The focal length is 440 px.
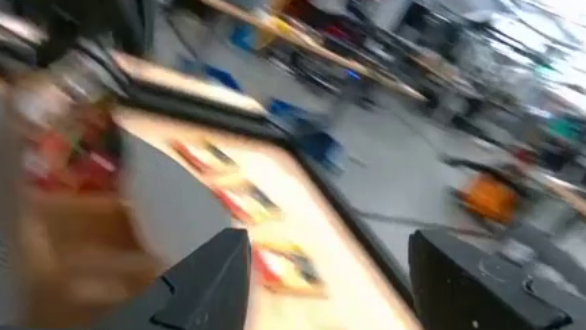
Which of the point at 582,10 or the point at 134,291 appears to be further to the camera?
the point at 582,10

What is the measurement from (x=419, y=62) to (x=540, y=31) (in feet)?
3.907

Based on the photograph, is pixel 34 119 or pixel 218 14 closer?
pixel 34 119

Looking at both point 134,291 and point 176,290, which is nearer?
point 176,290

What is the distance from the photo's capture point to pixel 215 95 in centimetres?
72.9

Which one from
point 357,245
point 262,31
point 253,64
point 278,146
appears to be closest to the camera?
point 357,245

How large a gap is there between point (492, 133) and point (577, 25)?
1.263 metres

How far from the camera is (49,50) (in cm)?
48.7

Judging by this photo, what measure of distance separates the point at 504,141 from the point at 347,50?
2.785 m

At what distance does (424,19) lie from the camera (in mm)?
4668

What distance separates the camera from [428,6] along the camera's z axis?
4.647m

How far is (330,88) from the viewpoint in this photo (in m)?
4.044

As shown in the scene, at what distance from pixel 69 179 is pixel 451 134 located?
16.018ft

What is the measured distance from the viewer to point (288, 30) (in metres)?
2.199

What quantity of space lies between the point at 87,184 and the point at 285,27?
1.998 meters

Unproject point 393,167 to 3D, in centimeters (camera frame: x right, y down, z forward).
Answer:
(83.3, 1.6, 363.3)

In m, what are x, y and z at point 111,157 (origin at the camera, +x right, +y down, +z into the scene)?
(-0.135, -0.006, 0.322)

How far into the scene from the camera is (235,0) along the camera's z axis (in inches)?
78.71

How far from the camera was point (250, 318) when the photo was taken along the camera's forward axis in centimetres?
36.5

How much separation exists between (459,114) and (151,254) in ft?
16.158

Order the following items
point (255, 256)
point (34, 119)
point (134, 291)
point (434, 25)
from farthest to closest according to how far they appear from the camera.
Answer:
point (434, 25), point (255, 256), point (34, 119), point (134, 291)

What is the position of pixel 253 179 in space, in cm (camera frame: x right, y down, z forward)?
(-5.2, 1.8, 57.0)

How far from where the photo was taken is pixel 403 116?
502.1cm
